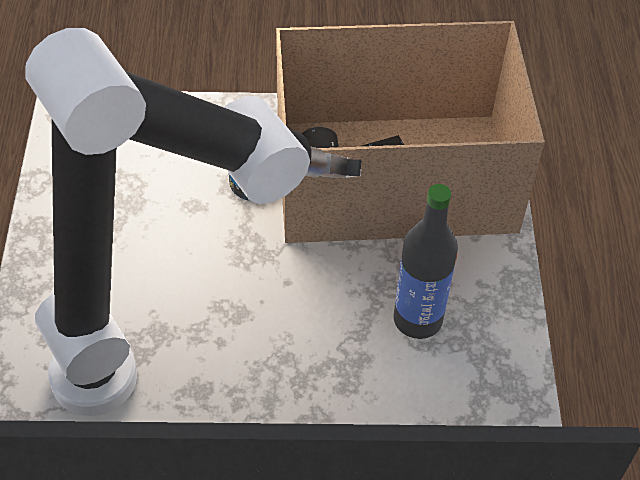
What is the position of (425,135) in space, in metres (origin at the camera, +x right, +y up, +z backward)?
(0.182, 0.180, -1.912)

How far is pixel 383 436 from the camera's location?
1249 millimetres

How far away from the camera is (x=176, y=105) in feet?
4.108

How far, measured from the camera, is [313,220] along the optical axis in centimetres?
172.7

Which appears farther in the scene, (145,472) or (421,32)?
(421,32)

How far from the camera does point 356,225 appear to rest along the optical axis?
1.745 metres

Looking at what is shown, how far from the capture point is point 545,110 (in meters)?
2.947

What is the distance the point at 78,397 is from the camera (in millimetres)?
1556

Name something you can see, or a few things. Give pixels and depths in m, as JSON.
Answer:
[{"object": "bottle", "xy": [426, 269], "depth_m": 1.524}]

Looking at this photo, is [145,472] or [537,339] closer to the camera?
[145,472]

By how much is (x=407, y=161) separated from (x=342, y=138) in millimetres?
294

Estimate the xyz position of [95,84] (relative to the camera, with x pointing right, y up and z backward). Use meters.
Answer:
(-0.231, 0.160, -1.137)

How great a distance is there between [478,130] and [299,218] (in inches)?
15.70

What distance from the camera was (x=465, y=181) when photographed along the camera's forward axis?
167.6 centimetres

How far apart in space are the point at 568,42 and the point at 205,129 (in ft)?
6.706

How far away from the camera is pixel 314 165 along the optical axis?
4.871 ft

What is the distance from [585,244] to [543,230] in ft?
0.346

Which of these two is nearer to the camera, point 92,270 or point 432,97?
point 92,270
